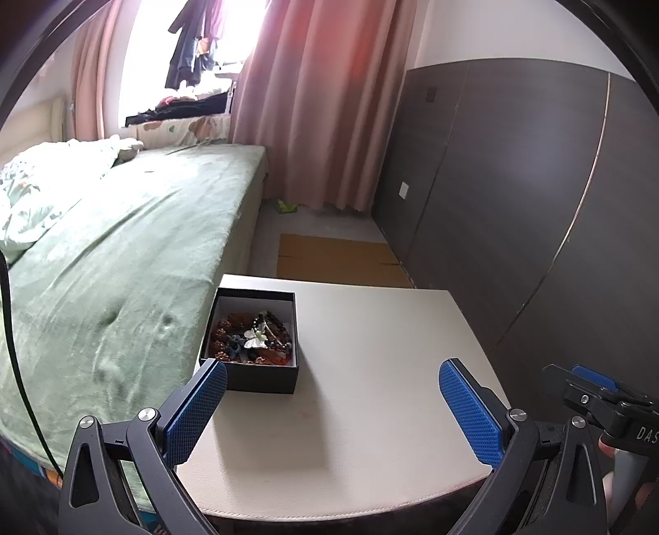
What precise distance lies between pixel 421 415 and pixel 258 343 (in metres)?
0.218

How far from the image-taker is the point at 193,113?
124.2 cm

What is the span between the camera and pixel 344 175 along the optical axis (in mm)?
1569

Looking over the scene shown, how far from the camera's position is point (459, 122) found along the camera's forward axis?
82.9cm

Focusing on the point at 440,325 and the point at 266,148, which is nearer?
the point at 440,325

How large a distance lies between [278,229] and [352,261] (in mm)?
493

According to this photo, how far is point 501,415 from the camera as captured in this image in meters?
0.062

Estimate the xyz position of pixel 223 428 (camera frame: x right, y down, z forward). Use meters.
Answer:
(-0.114, 0.149, 0.219)

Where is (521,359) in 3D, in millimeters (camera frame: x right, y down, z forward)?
(556, 214, 571)

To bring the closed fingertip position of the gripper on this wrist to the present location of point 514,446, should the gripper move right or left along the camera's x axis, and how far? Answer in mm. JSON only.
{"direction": "right", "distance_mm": 52}

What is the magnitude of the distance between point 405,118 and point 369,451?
5.509ft

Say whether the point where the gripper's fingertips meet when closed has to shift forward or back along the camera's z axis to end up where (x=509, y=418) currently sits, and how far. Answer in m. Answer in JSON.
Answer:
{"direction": "back", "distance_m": 0.071}

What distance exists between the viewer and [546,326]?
1.632 feet

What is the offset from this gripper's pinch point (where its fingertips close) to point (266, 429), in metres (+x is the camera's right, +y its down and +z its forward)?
(-0.069, 0.116, 0.101)

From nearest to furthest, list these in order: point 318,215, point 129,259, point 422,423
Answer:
1. point 422,423
2. point 129,259
3. point 318,215

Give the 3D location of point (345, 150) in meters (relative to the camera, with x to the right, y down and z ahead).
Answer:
(0.088, -0.881, 1.469)

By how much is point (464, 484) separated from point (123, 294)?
558 mm

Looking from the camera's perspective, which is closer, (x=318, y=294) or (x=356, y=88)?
(x=318, y=294)

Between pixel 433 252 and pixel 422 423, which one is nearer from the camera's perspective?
pixel 422 423

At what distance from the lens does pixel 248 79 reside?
1085mm

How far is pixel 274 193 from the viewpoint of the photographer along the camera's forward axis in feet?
5.316

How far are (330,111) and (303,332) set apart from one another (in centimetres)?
144.1

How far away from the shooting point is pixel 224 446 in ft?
0.666

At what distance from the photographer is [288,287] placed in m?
0.414

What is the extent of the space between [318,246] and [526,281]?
105.5cm

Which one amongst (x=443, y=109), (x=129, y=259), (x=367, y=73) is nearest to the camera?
(x=129, y=259)

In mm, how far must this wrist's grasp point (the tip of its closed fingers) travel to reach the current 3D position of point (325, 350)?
208
